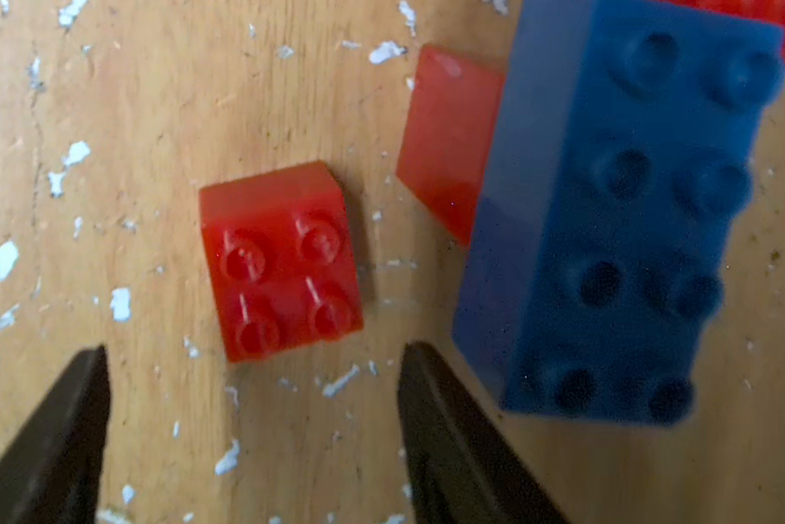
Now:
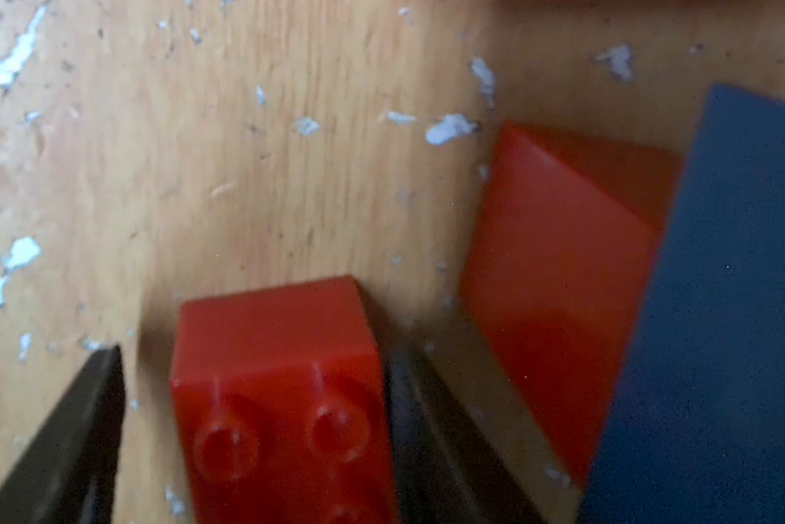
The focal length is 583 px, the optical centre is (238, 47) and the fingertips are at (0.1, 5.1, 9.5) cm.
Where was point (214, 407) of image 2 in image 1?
[231, 236]
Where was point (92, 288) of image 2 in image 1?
[129, 179]
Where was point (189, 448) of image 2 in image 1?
[215, 263]
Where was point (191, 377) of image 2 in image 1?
[212, 220]
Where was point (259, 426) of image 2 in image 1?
[263, 246]
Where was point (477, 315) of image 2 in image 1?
[408, 186]
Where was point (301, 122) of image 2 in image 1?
[281, 49]
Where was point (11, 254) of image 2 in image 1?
[68, 154]
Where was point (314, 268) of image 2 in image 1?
[292, 158]
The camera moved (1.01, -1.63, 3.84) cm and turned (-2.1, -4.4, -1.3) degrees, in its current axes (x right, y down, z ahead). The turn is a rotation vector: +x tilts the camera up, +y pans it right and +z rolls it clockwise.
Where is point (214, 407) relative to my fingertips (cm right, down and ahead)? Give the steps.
Match in image 1: (231, 236)
Lens distortion: small
Without the rotation = (231, 236) rotated by (2.1, 4.4, 1.3) degrees = (272, 213)
Disparity in y = 213 - 407 = -194 px
Pixels from centre = 213 - 47 = 166 px
Depth = (focal length * move down - pixels from centre * move ahead) / disparity = (583 * (-1.63) - 166 * 3.84) / (-194) = (-950.29 - 637.44) / (-194) = -1587.73 / (-194) = 8.2 cm
Right of the camera ~ -0.3 cm
Down from the camera ~ 4.7 cm
Offset = (right, down, depth) - fingertips = (-0.3, 4.7, 8.2) - (0.1, 5.1, 9.5) = (-0.4, -0.4, -1.3) cm
Between the fingers? yes
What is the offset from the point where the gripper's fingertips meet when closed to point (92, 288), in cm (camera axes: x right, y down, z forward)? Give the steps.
Match in image 1: (129, 179)
Lens distortion: small
Without the rotation = (129, 179) rotated by (2.1, 4.4, 1.3) degrees = (173, 153)
Disparity in y = 153 - 288 = -135 px
Pixels from centre = 153 - 47 = 106 px
Depth = (focal length * move down - pixels from centre * move ahead) / disparity = (583 * (-1.63) - 106 * 3.84) / (-135) = (-950.29 - 407.04) / (-135) = -1357.33 / (-135) = 10.1 cm
Right of the camera ~ -2.5 cm
Down from the camera ~ 3.9 cm
Offset = (right, down, depth) - fingertips = (-2.5, 3.9, 10.1) - (0.1, 5.1, 9.5) = (-2.6, -1.2, 0.6) cm
Between the fingers? maybe
